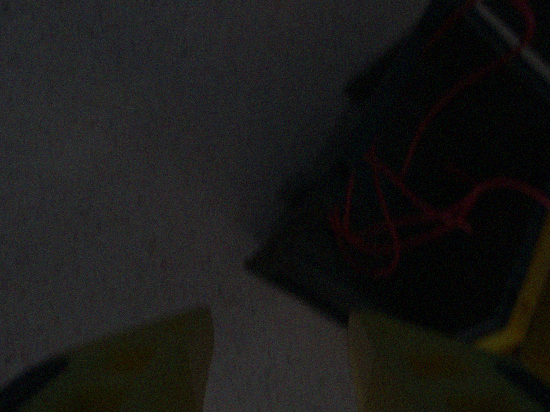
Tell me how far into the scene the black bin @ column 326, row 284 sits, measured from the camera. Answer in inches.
About 6.9 in from the camera.

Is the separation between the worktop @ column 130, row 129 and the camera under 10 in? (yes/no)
yes

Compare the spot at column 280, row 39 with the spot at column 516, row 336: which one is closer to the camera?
Going with the spot at column 516, row 336.

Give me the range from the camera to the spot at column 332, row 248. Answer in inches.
I'd estimate 8.8 in.

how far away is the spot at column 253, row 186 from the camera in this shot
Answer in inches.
About 8.5 in.

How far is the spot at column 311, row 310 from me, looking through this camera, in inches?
The camera is 8.6 in from the spot at column 311, row 310.

